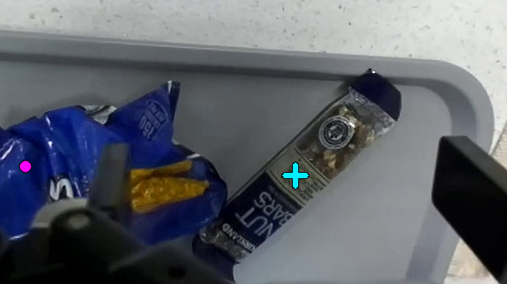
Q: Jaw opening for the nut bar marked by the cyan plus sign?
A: 34 millimeters
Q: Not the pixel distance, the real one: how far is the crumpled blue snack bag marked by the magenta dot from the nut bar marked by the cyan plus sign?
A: 157 millimeters
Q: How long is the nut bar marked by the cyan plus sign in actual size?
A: 142 millimeters
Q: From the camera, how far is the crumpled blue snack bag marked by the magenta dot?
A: 282 millimeters
